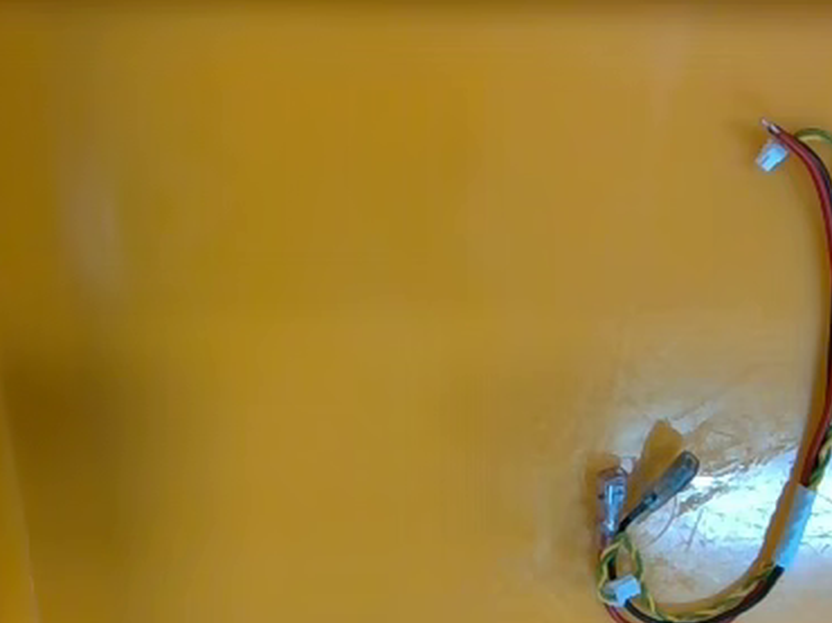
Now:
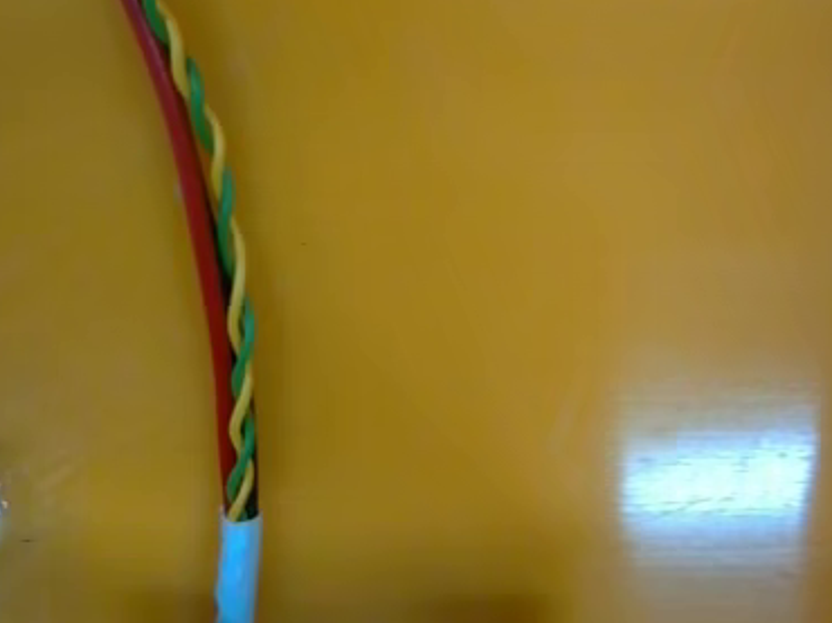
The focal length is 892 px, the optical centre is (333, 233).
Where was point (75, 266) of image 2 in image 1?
[777, 375]
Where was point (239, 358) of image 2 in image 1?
out of view
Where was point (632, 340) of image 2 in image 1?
out of view
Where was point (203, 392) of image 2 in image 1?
[812, 429]
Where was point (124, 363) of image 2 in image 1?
[783, 416]
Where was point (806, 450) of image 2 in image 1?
out of view
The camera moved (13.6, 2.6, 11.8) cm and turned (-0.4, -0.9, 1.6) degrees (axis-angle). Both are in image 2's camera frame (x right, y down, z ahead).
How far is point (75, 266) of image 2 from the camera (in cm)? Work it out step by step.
In image 1: (777, 375)
Lens distortion: small
With the camera's turn undone = (777, 375) rotated by (0.4, 0.9, -1.6) degrees = (798, 357)
Shift in x = 798 - 75 = 723 px
Pixels from centre = 798 - 333 = 465 px
Depth = (focal length * move right - pixels from centre * move ahead) / shift = (892 * 13.6 - 465 * 11.8) / 723 = (12131.2 - 5487) / 723 = 6644.2 / 723 = 9.2 cm
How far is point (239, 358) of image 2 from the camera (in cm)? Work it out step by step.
In image 1: out of view, so can't triangulate
Estimated depth: about 9.0 cm
